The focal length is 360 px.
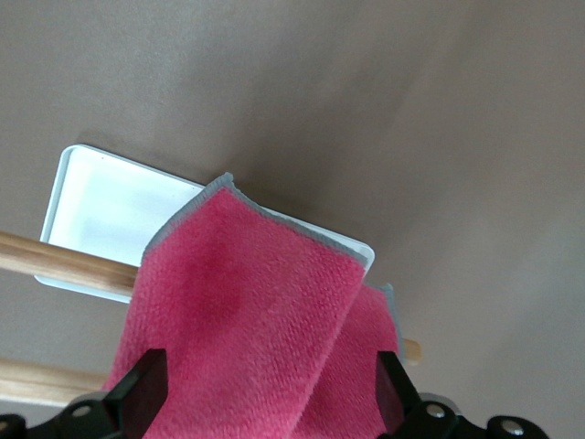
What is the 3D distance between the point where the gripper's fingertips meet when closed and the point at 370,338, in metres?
0.055

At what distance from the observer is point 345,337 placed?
0.182m

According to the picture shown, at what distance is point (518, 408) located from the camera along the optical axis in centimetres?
43.7

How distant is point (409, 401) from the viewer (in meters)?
0.113

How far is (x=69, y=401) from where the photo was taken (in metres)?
0.148

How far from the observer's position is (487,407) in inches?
16.69

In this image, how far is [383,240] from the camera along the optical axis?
1.014 ft

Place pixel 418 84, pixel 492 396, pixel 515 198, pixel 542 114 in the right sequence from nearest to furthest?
pixel 418 84 < pixel 542 114 < pixel 515 198 < pixel 492 396

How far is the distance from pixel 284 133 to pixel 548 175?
247 millimetres

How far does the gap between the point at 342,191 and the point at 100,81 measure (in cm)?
18.5

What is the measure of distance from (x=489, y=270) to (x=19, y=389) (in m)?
0.366

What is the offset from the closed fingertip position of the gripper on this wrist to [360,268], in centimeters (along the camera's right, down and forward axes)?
(4.1, -4.1, 0.2)

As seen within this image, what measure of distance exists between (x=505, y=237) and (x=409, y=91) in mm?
176

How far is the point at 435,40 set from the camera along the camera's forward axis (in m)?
0.256

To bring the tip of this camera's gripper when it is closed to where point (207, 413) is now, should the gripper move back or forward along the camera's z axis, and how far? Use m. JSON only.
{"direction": "back", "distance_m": 0.032}

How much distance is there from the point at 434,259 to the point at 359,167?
120mm

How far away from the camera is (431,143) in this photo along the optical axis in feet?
0.935

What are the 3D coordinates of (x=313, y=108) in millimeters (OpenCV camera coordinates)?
(13, -83, 256)

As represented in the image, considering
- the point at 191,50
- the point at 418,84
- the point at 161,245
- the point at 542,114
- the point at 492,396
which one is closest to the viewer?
the point at 161,245

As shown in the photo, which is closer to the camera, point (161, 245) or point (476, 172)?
point (161, 245)

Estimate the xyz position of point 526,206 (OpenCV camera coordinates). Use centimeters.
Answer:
(21.6, -1.6, 32.7)

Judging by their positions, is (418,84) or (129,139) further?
(418,84)

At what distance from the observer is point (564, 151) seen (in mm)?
314

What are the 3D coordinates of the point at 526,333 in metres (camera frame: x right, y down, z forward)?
(0.258, 0.122, 0.391)

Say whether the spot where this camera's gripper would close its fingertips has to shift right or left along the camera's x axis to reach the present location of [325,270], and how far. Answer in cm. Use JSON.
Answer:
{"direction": "right", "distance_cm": 2.4}

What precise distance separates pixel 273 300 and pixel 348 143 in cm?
15.9

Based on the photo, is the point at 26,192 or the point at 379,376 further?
the point at 26,192
